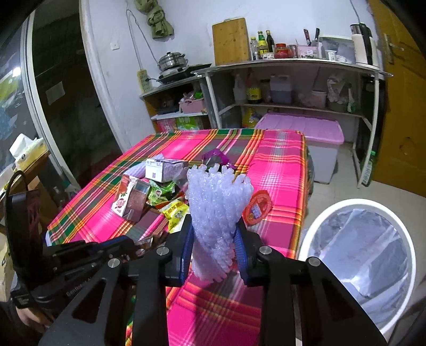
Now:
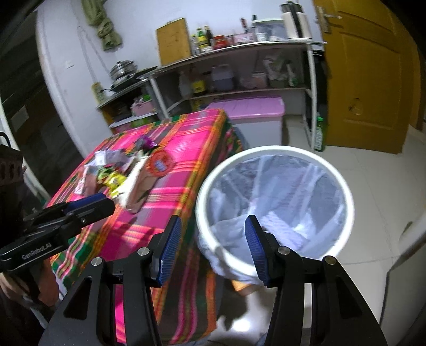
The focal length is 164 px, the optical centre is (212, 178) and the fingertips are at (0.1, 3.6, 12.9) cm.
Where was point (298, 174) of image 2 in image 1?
[376, 233]
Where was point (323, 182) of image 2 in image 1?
[395, 246]
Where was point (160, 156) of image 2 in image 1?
[260, 199]
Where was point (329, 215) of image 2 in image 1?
[390, 277]
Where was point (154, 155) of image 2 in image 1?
[253, 198]
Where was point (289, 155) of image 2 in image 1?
[376, 212]
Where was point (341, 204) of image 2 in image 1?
[407, 272]
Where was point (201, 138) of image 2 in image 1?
[294, 173]
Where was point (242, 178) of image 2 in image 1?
[327, 229]
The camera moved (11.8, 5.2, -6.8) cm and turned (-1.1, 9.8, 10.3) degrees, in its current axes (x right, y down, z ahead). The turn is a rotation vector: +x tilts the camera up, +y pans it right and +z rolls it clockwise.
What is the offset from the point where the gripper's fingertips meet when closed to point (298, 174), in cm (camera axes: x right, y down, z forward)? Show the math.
In image 1: (376, 233)
Lens distortion: too large to triangulate
Depth: about 29.5 cm
Right of the camera: about 17.2 cm
Down from the camera: about -0.8 cm
From the fingertips = (right, down, depth) - fingertips = (17.2, -0.8, 29.5) - (0.1, 3.6, 12.9) = (17.1, -4.4, 16.6) cm
Between the fingers? no
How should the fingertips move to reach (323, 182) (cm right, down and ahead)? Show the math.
In image 1: (395, 246)
Lens distortion: too large to triangulate
Depth: about 25.0 cm
Right of the camera: about 20.4 cm
Down from the camera: about 0.7 cm
From the fingertips = (right, down, depth) - fingertips = (20.4, 0.7, 25.0) - (0.1, 3.6, 12.9) = (20.3, -2.9, 12.1) cm
Between the fingers? no
